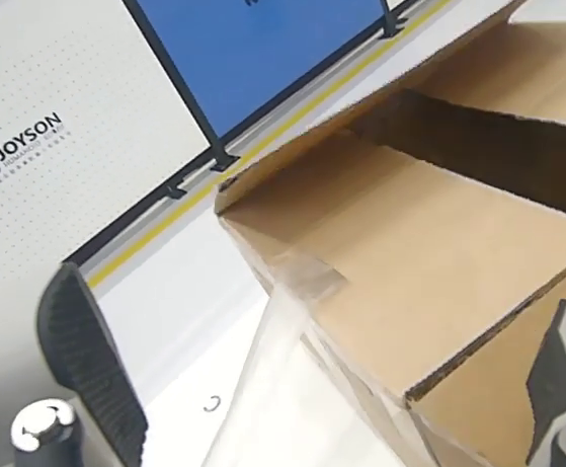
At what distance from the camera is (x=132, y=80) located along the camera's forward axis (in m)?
2.321

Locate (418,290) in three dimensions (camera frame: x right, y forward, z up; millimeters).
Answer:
(60, 210, -25)

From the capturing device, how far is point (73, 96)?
2.192m

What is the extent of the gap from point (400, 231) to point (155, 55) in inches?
92.82

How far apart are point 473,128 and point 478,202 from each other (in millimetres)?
118

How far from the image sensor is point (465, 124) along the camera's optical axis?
337mm

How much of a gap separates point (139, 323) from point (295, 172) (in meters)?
1.611

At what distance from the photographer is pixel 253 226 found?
318 mm

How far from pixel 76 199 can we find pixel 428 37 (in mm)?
2063

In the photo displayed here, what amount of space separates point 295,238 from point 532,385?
18.6 centimetres

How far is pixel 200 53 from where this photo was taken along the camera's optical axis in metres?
2.481

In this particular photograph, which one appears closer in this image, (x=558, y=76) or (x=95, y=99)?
(x=558, y=76)

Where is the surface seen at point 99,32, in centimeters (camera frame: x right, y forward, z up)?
(-78.9, 220.7, 86.3)

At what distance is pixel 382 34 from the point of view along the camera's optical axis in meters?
3.105

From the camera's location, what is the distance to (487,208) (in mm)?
229

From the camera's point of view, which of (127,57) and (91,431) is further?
(127,57)

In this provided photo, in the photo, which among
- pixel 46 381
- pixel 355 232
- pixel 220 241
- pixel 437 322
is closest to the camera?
pixel 46 381

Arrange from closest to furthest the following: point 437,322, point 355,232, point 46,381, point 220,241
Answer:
point 46,381, point 437,322, point 355,232, point 220,241

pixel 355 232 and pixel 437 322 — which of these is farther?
pixel 355 232

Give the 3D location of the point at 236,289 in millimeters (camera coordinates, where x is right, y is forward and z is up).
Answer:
(-160, 1710, -195)

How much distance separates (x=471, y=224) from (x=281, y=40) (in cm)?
269.6

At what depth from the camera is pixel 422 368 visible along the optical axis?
0.178 meters

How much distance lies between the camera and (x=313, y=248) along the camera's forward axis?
0.270m
